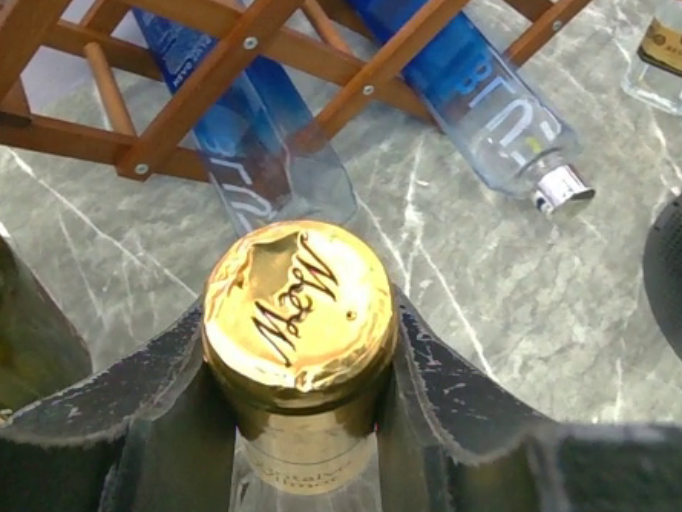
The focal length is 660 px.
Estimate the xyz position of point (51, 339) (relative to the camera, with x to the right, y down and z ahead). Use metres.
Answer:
(-0.126, 0.036, 0.290)

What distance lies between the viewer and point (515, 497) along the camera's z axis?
1.29 inches

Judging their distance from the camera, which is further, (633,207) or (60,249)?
(633,207)

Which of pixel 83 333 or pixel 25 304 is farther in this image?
pixel 83 333

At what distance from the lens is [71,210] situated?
18.88 inches

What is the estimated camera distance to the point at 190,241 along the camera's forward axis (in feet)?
1.540

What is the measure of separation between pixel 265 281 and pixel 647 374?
390mm

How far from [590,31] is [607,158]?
0.149 metres

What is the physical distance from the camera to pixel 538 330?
442mm

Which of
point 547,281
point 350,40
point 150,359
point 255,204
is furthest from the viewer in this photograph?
point 350,40

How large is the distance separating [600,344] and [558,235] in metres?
0.085

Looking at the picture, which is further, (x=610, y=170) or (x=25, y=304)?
(x=610, y=170)

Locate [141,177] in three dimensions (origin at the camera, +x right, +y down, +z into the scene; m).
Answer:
(-0.121, -0.048, 0.400)

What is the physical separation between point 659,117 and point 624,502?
0.580m

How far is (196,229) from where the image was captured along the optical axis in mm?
474

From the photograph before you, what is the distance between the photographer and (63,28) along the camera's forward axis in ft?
1.406

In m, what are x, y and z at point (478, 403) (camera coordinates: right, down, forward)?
(0.018, 0.019, 0.088)

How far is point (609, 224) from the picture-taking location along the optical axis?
19.10 inches

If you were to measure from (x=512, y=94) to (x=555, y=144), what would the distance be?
4.1 centimetres

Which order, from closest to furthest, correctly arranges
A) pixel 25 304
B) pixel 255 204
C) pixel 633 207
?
1. pixel 25 304
2. pixel 255 204
3. pixel 633 207

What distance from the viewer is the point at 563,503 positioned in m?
0.033

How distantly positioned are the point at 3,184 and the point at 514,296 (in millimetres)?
380

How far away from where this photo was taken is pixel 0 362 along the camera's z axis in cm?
25.9
